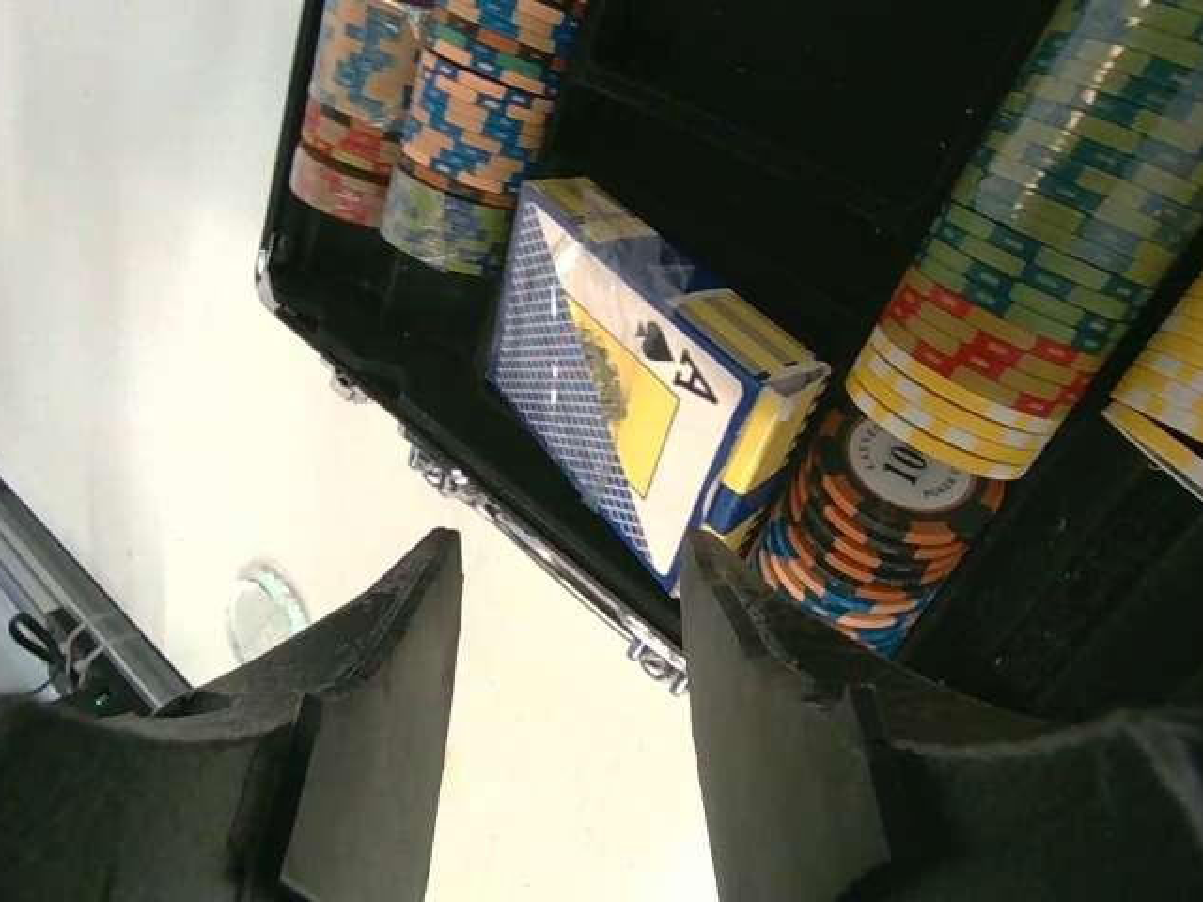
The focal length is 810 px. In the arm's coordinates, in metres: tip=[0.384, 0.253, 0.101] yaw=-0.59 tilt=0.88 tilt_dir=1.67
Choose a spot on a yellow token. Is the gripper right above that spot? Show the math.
Yellow token: pixel (1158, 446)
Going straight down, the gripper lands at: (695, 486)
Gap right in the image ~ 0.083 m
Gap up in the image ~ 0.021 m
Image right, in the arm's axes = (cos(yaw), sin(yaw)) = (cos(-0.59), sin(-0.59)) = (0.831, -0.556)
Image up, in the arm's axes = (-sin(yaw), cos(yaw)) = (0.556, 0.831)
Move = gap right * image right + gap up * image up = 0.083 * (0.831, -0.556) + 0.021 * (0.556, 0.831) = (0.081, -0.029) m
New position = tip + move = (0.384, 0.253) + (0.081, -0.029) = (0.465, 0.224) m
Length of the move = sqrt(0.081**2 + (-0.029)**2) = 0.086 m
Lined up (within 0.02 m)? 0.086 >= 0.02, so no
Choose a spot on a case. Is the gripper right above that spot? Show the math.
Case: pixel (771, 123)
Going straight down, the gripper lands at: (695, 486)
Gap right in the image ~ -0.004 m
Gap up in the image ~ 0.082 m
Image right, in the arm's axes = (cos(yaw), sin(yaw)) = (cos(-0.59), sin(-0.59)) = (0.831, -0.556)
Image up, in the arm's axes = (-sin(yaw), cos(yaw)) = (0.556, 0.831)
Move = gap right * image right + gap up * image up = -0.004 * (0.831, -0.556) + 0.082 * (0.556, 0.831) = (0.042, 0.070) m
New position = tip + move = (0.384, 0.253) + (0.042, 0.070) = (0.426, 0.323) m
Length of the move = sqrt(0.042**2 + 0.070**2) = 0.082 m
Lined up (within 0.02 m)? 0.082 >= 0.02, so no
